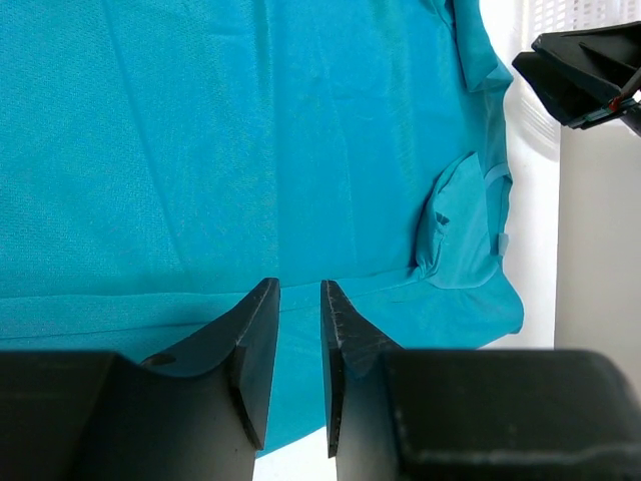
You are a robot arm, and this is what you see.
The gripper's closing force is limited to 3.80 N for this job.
Does point (421, 341) appear closer to the camera than point (102, 343) in this picture? no
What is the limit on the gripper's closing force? 3.80 N
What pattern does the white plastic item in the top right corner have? A grid of small holes
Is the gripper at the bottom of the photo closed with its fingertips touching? No, there is a gap between its fingertips.
Is point (22, 46) nearer the camera than point (518, 68) is? yes
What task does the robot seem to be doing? Handling or folding fabric
Check which of point (37, 254) and the cloth at (298, 301) is farther from the camera. the cloth at (298, 301)
